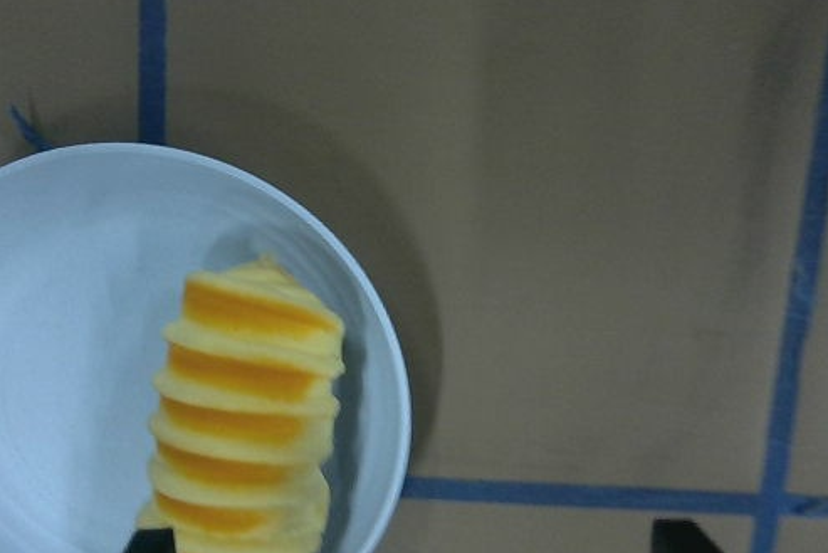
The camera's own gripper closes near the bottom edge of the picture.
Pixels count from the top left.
- How far do the fingertips need to slide left or right to match up with the plate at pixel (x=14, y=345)? Use mm.
= 142 left
- If I'm looking through this camera, how far away is the plate? Use mm. Digits only.
= 299
